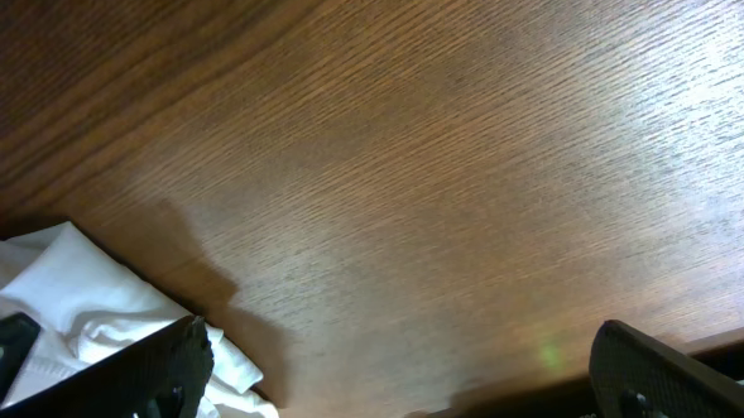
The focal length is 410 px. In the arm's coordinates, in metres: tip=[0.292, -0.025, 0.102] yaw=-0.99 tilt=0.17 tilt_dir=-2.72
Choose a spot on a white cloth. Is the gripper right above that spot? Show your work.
White cloth: pixel (96, 308)
Spot straight below the gripper: (408, 126)
Gap right in the image ≈ -0.184 m
Gap up in the image ≈ -0.113 m
Image right, in the arm's axes = (cos(yaw), sin(yaw)) = (cos(-0.99), sin(-0.99)) = (0.549, -0.836)
Image up, in the arm's axes = (-sin(yaw), cos(yaw)) = (0.836, 0.549)
Move = gap right × image right + gap up × image up = -0.184 × (0.549, -0.836) + (-0.113) × (0.836, 0.549) = (-0.195, 0.092) m
New position = tip + move = (0.292, -0.025) + (-0.195, 0.092) = (0.097, 0.067) m
Length of the move = √((-0.195)² + 0.092²) = 0.216 m
Lined up (within 0.02 m)? 0.216 ≥ 0.02, so no
